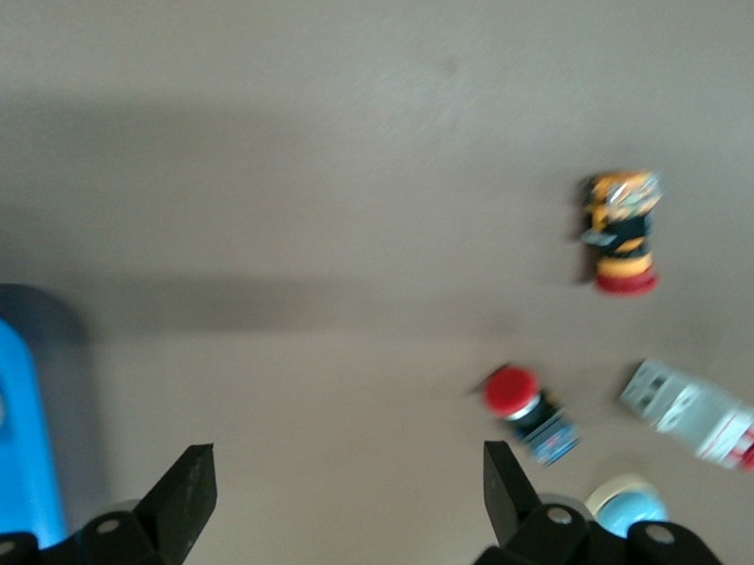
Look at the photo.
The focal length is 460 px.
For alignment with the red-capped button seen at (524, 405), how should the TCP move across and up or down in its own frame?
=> 11.2 cm right, 4.0 cm down
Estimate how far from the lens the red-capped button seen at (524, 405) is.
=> Roughly 31.2 cm
